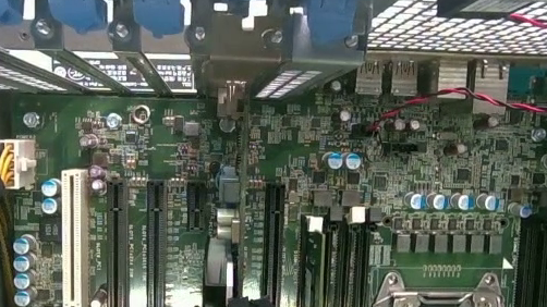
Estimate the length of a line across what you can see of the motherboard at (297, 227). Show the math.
Real span ≈ 27.7 cm
Opposite edges: (15, 219), (529, 235)
Span in the image = √((529 - 15)² + (235 - 219)²) = 514 px
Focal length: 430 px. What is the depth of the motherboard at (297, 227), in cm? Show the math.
Distance = focal length × real span / span in the image = 430 × 27.7 / 514 = 23.2 cm
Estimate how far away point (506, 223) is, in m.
0.235
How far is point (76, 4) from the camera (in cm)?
9.9
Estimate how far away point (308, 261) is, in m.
0.226
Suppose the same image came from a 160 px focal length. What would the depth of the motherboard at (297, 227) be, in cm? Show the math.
Distance = focal length × real span / span in the image = 160 × 27.7 / 514 = 8.6 cm
